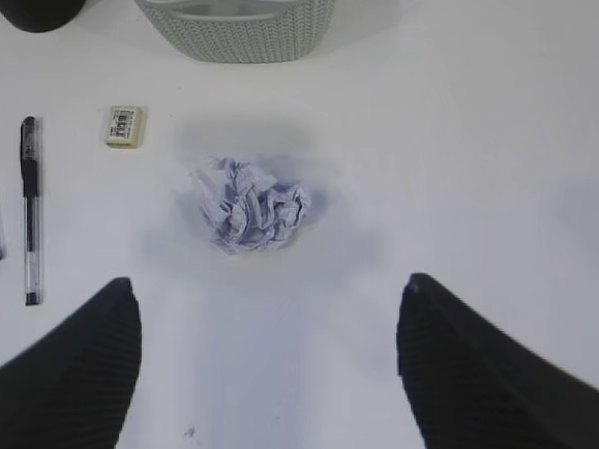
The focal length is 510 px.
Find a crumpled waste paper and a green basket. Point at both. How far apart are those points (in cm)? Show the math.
Crumpled waste paper: pixel (251, 206), depth ≈ 32.8 cm
Green basket: pixel (232, 19), depth ≈ 33.5 cm
Offset in the image plane ≈ 12.4 cm
Depth offset = 33.5 - 32.8 = 0.7 cm
Straight-line distance = √(offset in the image plane² + depth offset²) = √(12.4² + 0.7²) = 12.4 cm
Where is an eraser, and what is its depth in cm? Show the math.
Position in the image: (122, 126)
Opposite edges: (122, 148), (128, 105)
Apparent span = √((128 - 122)² + (148 - 105)²) = 43 px
Physical span ≈ 3.5 cm
Depth = focal length × physical span / apparent span = 510 × 3.5 / 43 = 41.5 cm
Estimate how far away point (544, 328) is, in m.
0.323
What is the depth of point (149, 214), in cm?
38.0
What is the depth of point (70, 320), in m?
0.096
